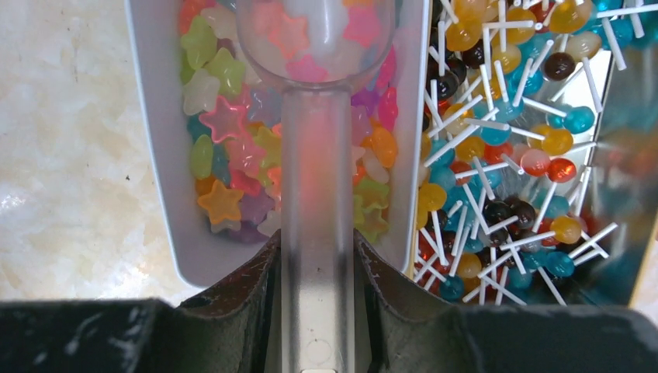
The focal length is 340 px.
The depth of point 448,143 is 16.2 centimeters.
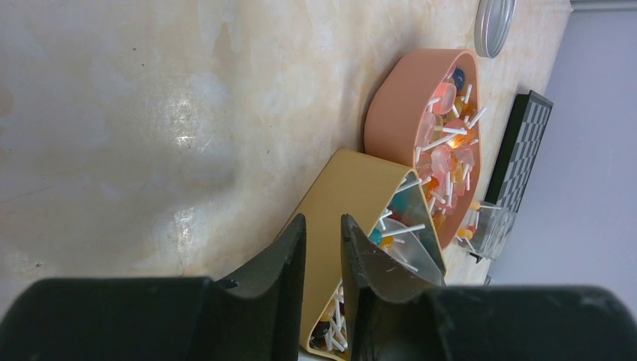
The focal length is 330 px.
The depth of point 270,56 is 15.1 centimeters.
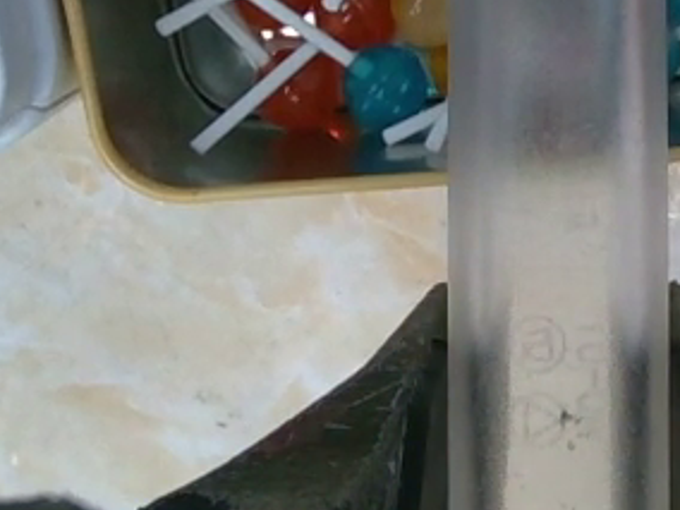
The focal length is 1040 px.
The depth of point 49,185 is 20.7 centimeters.
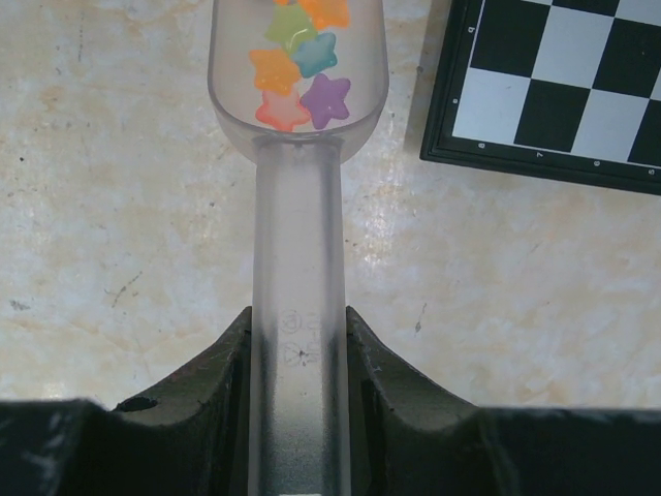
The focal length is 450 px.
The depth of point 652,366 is 34.1 centimeters.
